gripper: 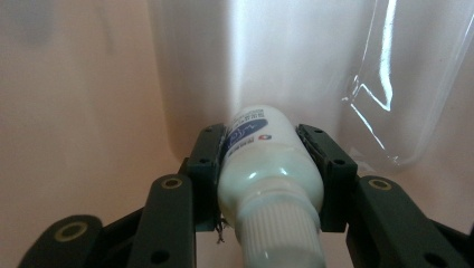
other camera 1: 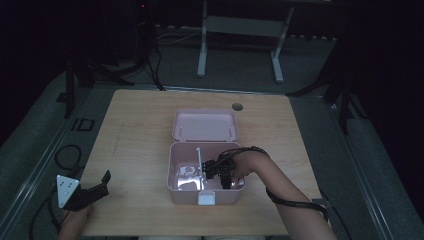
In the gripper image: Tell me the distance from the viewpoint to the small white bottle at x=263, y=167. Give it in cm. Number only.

7.0

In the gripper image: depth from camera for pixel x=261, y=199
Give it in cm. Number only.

6.3

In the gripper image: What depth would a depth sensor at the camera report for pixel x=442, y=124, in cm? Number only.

12.4

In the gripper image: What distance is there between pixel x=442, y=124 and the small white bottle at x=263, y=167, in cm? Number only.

11.3

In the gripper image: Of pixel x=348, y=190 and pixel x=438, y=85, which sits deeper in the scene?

pixel x=438, y=85

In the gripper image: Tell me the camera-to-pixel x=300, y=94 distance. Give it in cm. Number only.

12.3

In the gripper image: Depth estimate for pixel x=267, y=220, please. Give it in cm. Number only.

5.8

